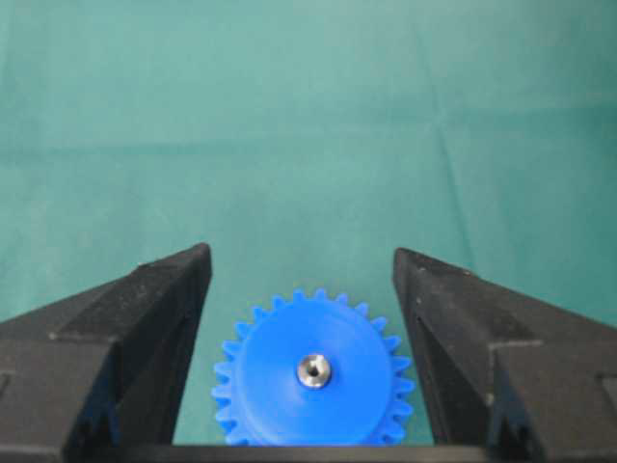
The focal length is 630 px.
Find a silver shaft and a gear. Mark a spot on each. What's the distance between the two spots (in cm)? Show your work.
Silver shaft: pixel (314, 369), depth ≈ 23.2 cm
Gear: pixel (270, 386), depth ≈ 23.1 cm
Difference across the image ≈ 1.7 cm
Depth difference = 23.2 - 23.1 = 0.1 cm
Total distance = sqrt(difference across the image^2 + depth difference^2) = sqrt(1.7^2 + 0.1^2) = 1.7 cm
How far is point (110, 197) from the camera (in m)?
0.318
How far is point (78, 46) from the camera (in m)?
0.363
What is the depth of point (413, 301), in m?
0.144
